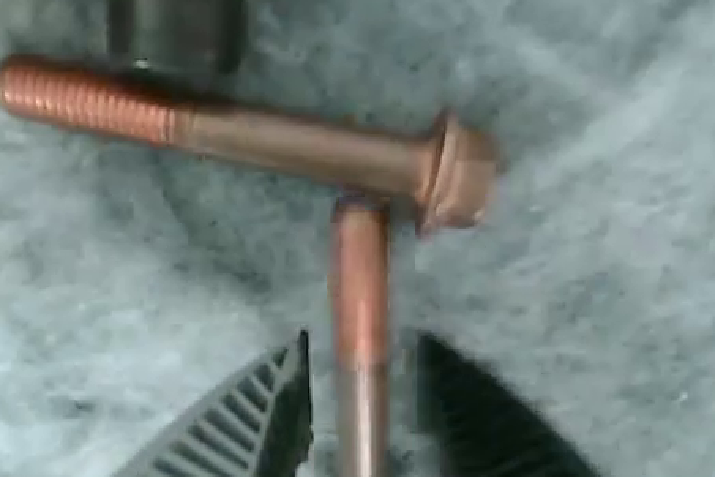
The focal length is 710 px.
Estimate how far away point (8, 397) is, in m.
0.143
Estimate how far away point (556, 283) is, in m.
0.131
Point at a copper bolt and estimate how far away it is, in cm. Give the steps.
Pixel: (444, 169)
Endpoints: (14, 115), (493, 180)
Size in pixels = √((493 - 14)² + (180 - 115)²) = 483 px
Real size ≈ 7.8 cm
Distance = focal length × real size / size in pixels = 710 × 7.8 / 483 = 11.5 cm
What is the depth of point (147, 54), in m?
0.102
